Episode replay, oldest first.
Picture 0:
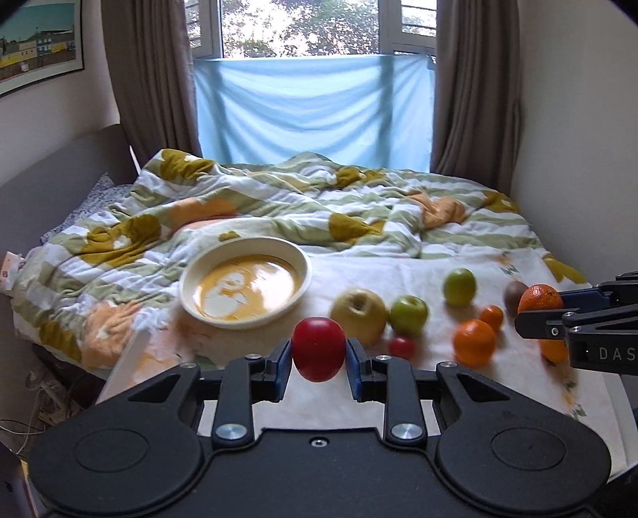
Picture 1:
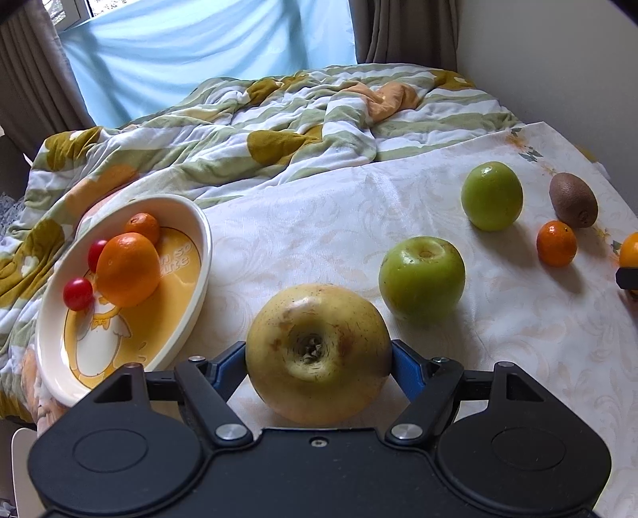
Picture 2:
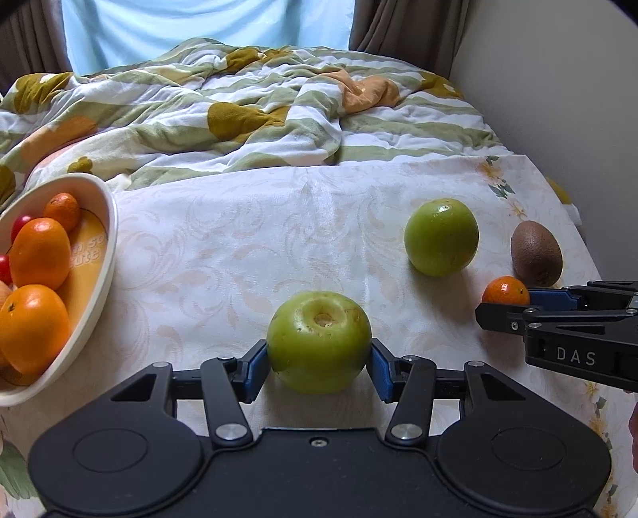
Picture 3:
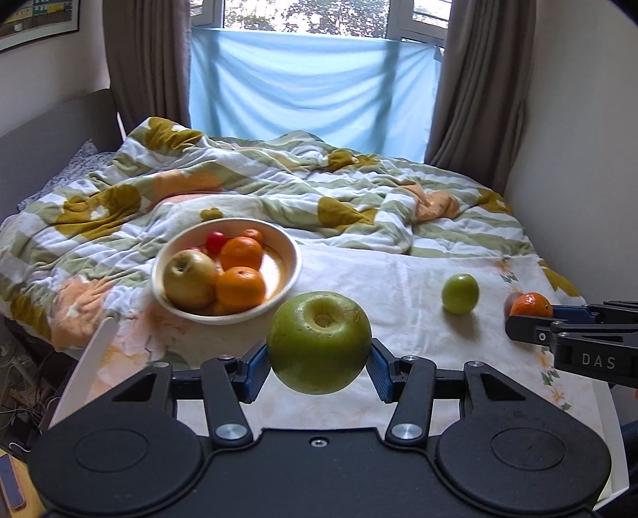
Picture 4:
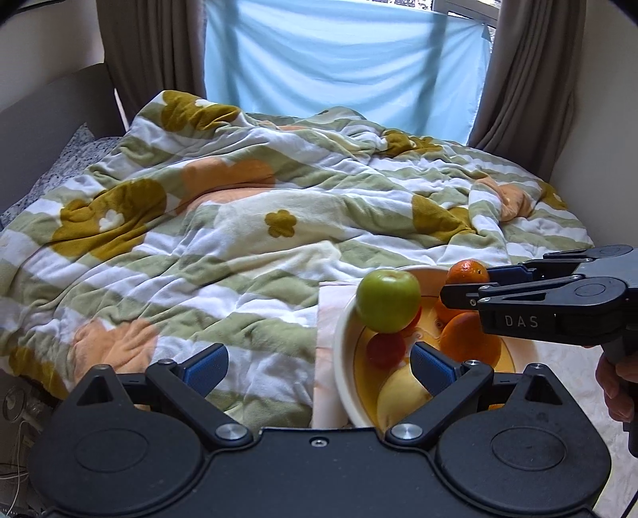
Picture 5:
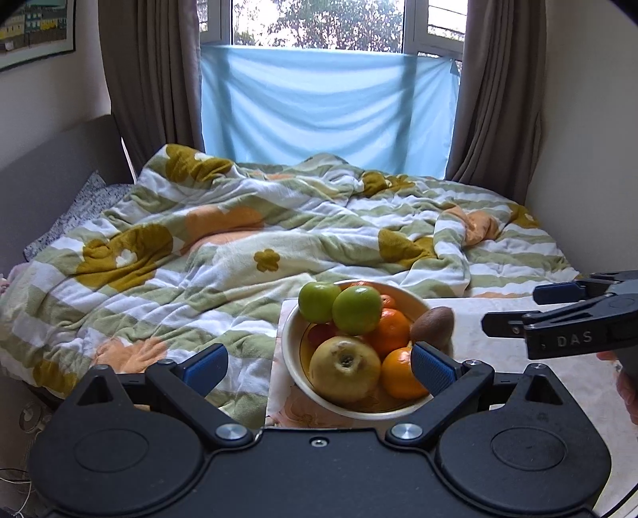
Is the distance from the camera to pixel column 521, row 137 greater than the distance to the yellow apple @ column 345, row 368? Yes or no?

yes

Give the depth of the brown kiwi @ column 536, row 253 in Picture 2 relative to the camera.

I'd estimate 7.2 in.

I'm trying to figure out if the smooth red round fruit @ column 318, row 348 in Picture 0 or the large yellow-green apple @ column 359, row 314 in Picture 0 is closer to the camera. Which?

The smooth red round fruit, I think.

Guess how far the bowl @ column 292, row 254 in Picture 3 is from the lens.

Depth: 15.0 in.

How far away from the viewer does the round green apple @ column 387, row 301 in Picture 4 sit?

Roughly 7.9 in from the viewpoint.

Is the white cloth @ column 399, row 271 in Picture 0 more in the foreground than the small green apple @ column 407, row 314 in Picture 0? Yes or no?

no

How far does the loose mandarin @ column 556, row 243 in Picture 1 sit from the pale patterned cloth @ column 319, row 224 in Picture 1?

About 7.3 in apart.

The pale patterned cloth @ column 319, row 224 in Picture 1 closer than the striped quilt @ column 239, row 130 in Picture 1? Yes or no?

yes

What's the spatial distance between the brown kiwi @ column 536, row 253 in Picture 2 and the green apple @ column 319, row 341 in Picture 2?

Roughly 7.3 in.

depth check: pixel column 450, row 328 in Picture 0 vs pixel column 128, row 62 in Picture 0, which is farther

That would be pixel column 128, row 62 in Picture 0.

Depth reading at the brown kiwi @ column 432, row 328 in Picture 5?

Roughly 11.5 in.

